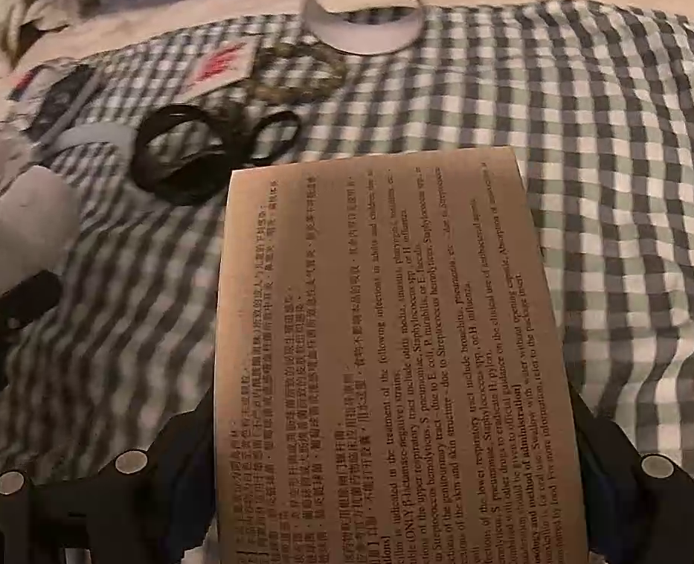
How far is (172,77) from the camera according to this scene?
1.074ft

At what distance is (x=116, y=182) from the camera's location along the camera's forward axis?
286 mm

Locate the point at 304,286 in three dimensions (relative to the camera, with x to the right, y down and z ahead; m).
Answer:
(-0.009, 0.001, 0.095)

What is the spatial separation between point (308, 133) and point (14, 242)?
0.172 metres

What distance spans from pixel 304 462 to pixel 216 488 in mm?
20

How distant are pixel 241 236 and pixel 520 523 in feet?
0.272

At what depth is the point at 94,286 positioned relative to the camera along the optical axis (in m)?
0.240

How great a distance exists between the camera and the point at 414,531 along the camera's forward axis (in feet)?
0.244

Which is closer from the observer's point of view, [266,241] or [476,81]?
[266,241]

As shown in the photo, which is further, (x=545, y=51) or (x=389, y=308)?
(x=545, y=51)

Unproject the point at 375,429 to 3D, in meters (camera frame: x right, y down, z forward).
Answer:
(0.005, 0.028, 0.083)

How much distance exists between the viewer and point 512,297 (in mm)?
89

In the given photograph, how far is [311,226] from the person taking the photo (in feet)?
0.329

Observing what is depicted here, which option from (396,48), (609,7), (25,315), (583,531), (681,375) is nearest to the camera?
(583,531)

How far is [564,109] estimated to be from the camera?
215 mm

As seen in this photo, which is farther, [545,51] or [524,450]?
[545,51]

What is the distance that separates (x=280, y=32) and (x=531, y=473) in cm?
34.5

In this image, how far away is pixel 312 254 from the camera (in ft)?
0.320

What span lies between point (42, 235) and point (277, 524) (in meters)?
0.180

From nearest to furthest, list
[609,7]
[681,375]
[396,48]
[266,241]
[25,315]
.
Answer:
1. [266,241]
2. [681,375]
3. [25,315]
4. [609,7]
5. [396,48]

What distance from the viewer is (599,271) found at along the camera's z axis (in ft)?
0.578

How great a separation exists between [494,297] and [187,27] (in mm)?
392

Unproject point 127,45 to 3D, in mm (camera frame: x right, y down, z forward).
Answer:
(-230, -232, 383)
